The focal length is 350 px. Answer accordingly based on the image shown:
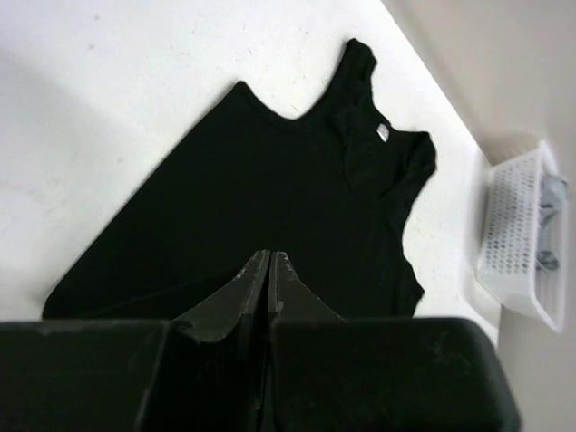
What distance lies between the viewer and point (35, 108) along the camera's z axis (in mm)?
235

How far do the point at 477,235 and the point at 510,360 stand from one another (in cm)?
30.4

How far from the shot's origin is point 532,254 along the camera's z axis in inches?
24.68

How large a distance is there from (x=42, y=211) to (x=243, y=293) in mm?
207

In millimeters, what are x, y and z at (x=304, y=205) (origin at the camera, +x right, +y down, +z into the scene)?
(18, -12, 392)

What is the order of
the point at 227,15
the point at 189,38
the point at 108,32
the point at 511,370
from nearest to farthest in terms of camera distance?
1. the point at 108,32
2. the point at 189,38
3. the point at 227,15
4. the point at 511,370

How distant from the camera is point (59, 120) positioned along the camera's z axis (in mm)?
244

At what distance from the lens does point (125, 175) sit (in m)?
0.271

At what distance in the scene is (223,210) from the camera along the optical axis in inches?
12.83

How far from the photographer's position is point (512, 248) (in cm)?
66.5

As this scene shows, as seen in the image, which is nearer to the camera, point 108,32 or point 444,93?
point 108,32

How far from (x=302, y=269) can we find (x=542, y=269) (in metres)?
0.691

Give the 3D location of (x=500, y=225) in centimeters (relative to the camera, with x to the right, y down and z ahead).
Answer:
(42.5, 2.0, 71.1)

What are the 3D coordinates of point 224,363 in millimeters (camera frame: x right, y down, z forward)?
(-9, 20, 47)

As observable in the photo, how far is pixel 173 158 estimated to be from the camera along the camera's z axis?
0.298 metres

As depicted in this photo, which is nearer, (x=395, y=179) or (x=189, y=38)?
(x=189, y=38)

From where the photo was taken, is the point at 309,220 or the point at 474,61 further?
the point at 474,61

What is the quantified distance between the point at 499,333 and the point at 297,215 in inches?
26.06

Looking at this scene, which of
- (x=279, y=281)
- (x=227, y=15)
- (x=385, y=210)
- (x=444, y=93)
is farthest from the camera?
(x=444, y=93)

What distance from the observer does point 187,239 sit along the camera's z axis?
0.301 meters

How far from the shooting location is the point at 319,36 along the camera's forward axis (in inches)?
17.15

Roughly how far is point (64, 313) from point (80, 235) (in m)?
0.054

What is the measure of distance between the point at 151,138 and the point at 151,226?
0.239 ft
